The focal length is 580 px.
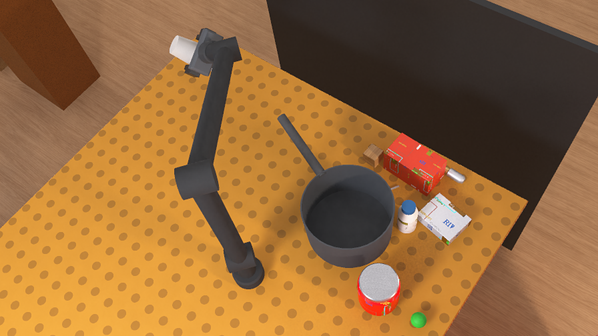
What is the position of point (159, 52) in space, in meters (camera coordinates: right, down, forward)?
(-0.680, -0.563, 2.816)

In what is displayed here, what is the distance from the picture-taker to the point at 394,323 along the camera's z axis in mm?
1203

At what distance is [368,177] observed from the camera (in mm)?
1288

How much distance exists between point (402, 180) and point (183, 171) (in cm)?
64.0

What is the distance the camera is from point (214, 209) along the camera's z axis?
95.7 centimetres

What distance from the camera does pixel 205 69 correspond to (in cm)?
133.4

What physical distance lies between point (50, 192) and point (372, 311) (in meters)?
0.85

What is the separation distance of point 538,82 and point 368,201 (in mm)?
508

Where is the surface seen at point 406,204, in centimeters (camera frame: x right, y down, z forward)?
(22.7, 7.7, 122.9)

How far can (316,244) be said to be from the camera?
48.13 inches

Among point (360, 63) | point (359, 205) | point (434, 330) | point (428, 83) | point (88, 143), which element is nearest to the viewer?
point (434, 330)

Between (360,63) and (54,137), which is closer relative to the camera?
(360,63)

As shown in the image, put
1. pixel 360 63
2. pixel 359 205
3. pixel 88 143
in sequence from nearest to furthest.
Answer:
pixel 359 205 → pixel 88 143 → pixel 360 63

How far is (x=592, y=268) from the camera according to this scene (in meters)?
2.07

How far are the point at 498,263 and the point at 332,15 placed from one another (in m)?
1.10

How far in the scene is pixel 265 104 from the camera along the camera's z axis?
1.52 m

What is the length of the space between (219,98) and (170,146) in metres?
0.47

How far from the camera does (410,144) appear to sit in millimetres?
1327

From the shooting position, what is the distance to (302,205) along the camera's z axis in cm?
124.8

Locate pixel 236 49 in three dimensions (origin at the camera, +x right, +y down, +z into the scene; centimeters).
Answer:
(-13.1, -24.8, 121.1)

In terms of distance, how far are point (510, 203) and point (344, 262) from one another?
404 millimetres

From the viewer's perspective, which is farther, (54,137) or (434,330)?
(54,137)

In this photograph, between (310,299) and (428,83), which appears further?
(428,83)
